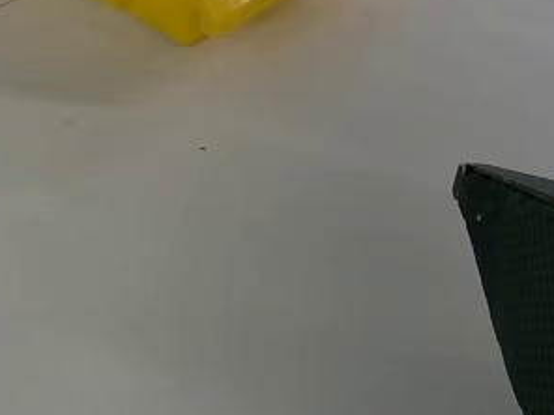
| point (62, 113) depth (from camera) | 25 cm. |
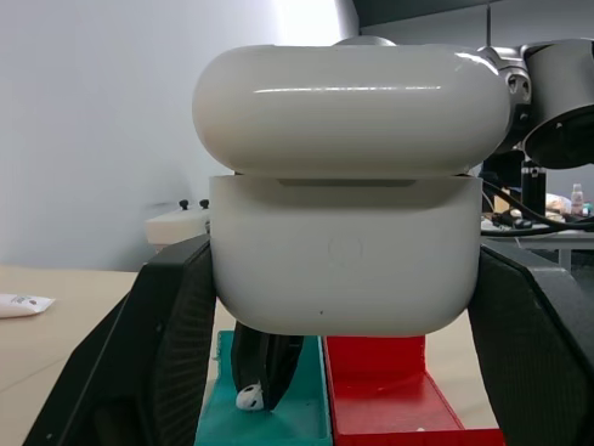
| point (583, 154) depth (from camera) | 31 cm. |
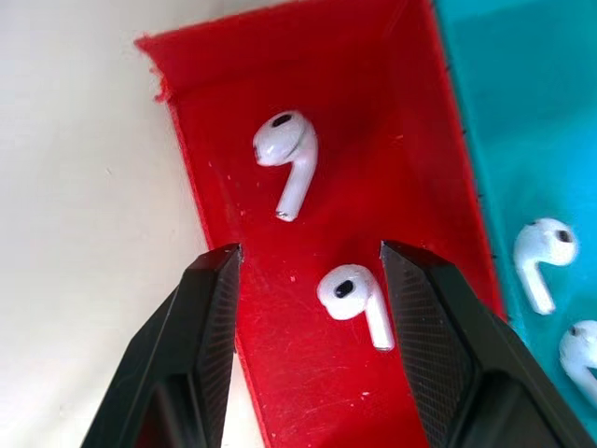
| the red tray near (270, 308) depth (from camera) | 13 cm. |
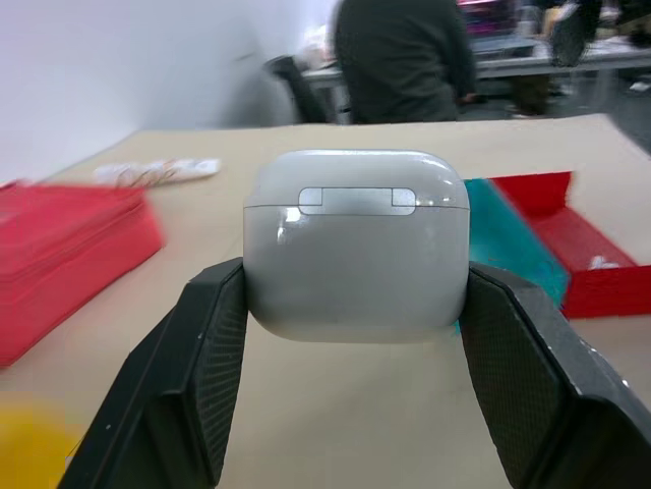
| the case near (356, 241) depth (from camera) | 9 cm. |
